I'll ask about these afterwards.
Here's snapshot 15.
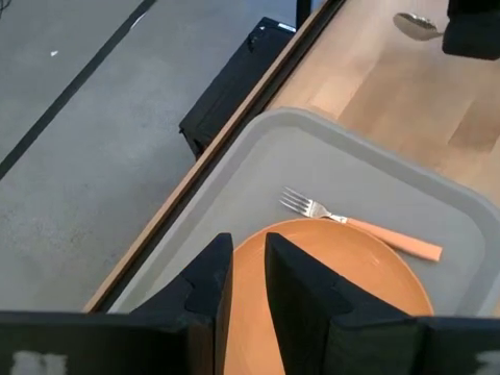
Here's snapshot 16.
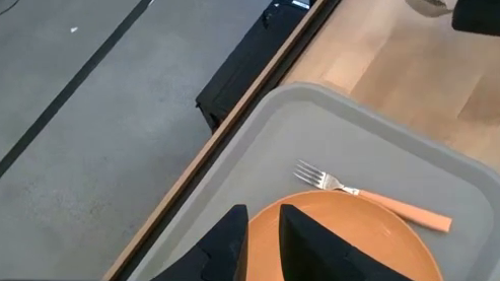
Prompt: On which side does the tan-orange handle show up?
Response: Right

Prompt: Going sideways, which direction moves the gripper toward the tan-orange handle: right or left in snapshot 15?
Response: Right

